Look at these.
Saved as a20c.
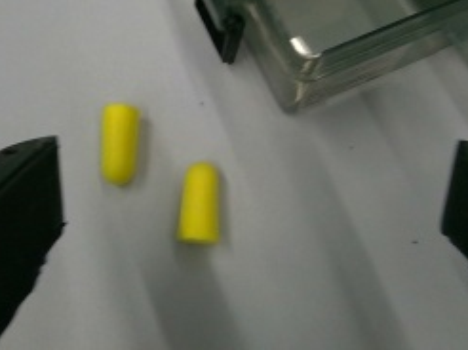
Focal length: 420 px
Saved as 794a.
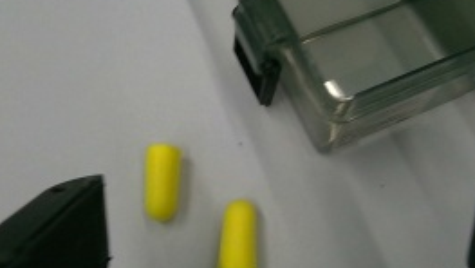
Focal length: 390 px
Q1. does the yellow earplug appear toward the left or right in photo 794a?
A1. Left.

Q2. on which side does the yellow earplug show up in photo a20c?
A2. Left.

